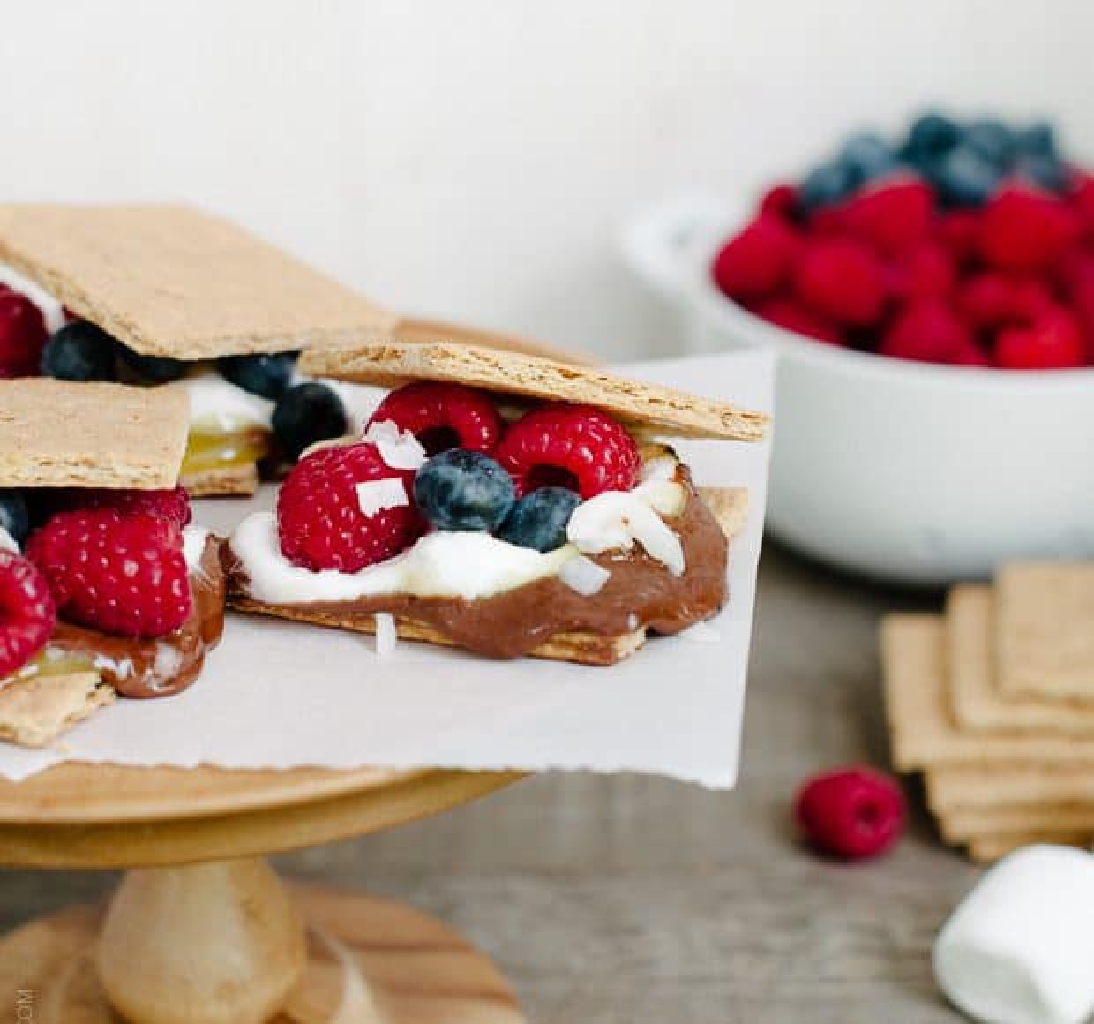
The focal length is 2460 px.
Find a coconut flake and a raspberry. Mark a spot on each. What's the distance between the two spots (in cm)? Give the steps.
Coconut flake: pixel (623, 528), depth ≈ 34.7 cm
Raspberry: pixel (115, 571), depth ≈ 33.0 cm
Offset in the image plane ≈ 6.9 cm
Depth offset = 34.7 - 33.0 = 1.7 cm
Distance = √(offset in the image plane² + depth offset²) = √(6.9² + 1.7²) = 7.1 cm
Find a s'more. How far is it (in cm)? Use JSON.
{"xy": [498, 507], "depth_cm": 34.4}
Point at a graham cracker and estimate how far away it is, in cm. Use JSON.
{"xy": [553, 647], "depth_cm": 33.8}
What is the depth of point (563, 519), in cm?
34.6
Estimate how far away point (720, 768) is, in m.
0.31
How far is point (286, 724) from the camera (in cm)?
32.2
